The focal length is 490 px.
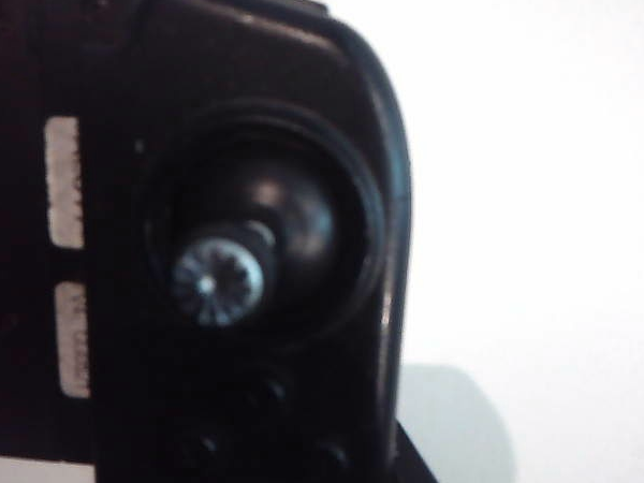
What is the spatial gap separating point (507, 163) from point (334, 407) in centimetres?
6.0

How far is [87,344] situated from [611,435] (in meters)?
0.116

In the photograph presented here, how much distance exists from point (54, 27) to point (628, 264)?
0.366ft

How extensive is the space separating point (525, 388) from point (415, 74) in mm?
75

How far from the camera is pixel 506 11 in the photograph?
8.8 centimetres

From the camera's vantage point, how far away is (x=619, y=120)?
92mm

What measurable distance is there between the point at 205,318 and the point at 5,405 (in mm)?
50

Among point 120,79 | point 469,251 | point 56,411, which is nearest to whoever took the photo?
point 120,79

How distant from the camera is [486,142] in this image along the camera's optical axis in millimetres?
96

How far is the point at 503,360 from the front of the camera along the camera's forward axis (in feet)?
0.365

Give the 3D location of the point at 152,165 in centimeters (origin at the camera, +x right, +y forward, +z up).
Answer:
(-2.1, 6.0, 0.9)

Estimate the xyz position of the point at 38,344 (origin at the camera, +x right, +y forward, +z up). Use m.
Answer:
(-0.045, 0.078, -0.016)

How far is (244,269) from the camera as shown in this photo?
0.056 metres

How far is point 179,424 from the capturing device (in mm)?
67

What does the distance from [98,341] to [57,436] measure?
0.028m

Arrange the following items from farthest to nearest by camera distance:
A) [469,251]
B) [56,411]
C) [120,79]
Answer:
1. [469,251]
2. [56,411]
3. [120,79]

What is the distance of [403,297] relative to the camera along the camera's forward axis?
6.4cm

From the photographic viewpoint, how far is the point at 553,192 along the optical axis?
0.323 ft

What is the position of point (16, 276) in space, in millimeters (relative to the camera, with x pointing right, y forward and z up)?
(-47, 76, -5)

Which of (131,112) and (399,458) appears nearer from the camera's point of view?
(131,112)

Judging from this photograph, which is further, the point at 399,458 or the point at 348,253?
the point at 399,458

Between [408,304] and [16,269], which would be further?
[408,304]

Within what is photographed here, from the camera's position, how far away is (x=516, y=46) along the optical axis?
90 mm
